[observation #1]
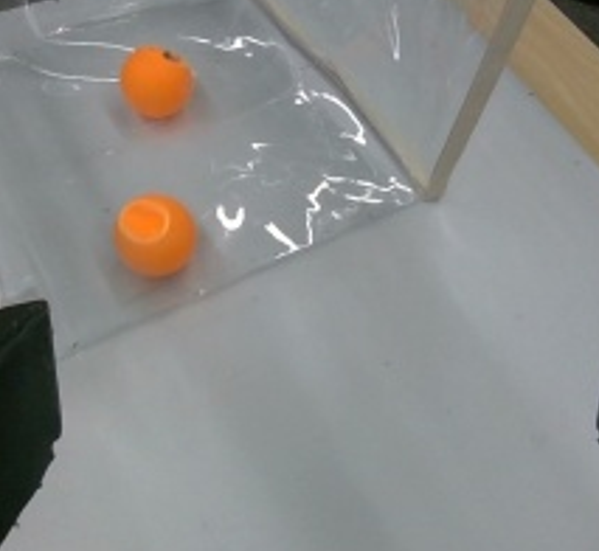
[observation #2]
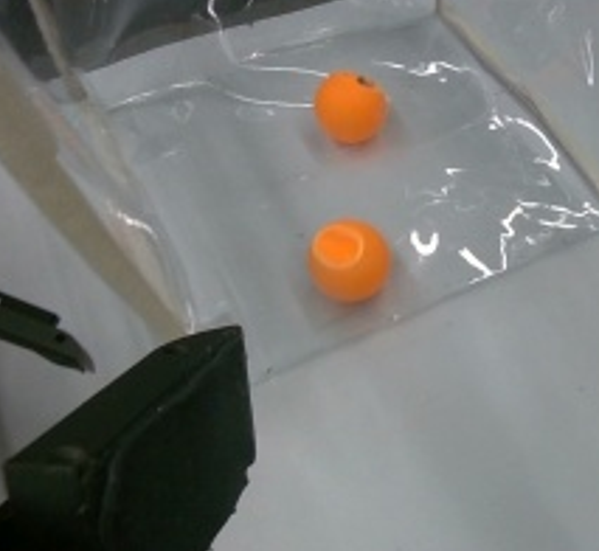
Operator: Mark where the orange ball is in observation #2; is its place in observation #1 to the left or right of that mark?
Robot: left
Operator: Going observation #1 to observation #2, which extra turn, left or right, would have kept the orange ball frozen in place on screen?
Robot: right
